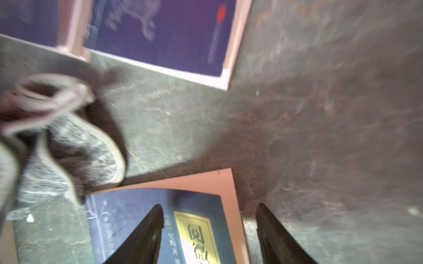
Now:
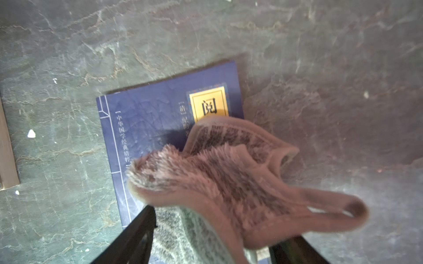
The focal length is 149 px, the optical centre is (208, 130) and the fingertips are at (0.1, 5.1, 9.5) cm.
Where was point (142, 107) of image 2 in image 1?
[128, 210]
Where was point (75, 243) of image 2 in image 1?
out of view
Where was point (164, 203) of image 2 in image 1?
out of view
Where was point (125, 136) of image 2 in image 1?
[112, 240]
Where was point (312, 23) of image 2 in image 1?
[331, 116]
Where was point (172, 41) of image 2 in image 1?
[163, 133]
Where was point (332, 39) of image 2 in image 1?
[358, 136]
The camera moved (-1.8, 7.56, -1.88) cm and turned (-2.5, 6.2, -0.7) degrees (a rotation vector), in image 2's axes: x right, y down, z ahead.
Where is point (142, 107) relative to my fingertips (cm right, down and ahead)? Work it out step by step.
Same point in image 1: (128, 210)
Lens distortion: small
With the camera's turn undone = (128, 210) rotated by (2.5, -6.2, 0.7) degrees = (107, 206)
Shift in y = 206 - 107 = 99 px
Pixels from centre = 206 - 130 = 76 px
Depth = (focal length * move down - pixels from centre * move ahead) / shift = (149 * 7.56 - 76 * (-1.88)) / 99 = (1126.44 - (-142.88)) / 99 = 1269.32 / 99 = 12.8 cm
Right of the camera = (x - centre x) * depth / focal length = (142 - 208) * 12.8 / 149 = -5.7 cm
Down from the camera = (y - centre y) * depth / focal length = (107 - 130) * 12.8 / 149 = -2.0 cm
Offset = (right, down, depth) - fingertips = (-5.7, -2.0, 12.8) - (0.1, 5.1, 9.5) = (-5.8, -7.1, 3.3) cm
If I closed now, would that point be between the fingertips? no
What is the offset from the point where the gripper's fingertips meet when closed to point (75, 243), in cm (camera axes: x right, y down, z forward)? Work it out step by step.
Same point in image 1: out of view, so can't triangulate
Depth: about 16.3 cm
Right of the camera: about -14.7 cm
Down from the camera: about 11.7 cm
Offset = (right, down, depth) - fingertips = (-14.7, 11.7, 16.3) - (0.1, 5.1, 9.5) = (-14.8, 6.6, 6.8) cm
If I closed now, would that point be between the fingertips? no
